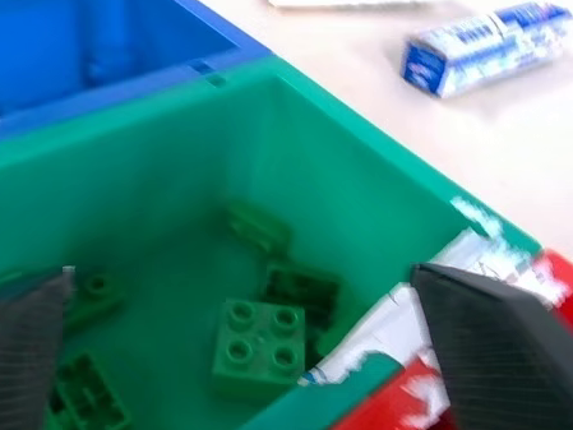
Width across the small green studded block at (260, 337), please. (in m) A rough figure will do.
0.03 m
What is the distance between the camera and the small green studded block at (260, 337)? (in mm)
179 mm
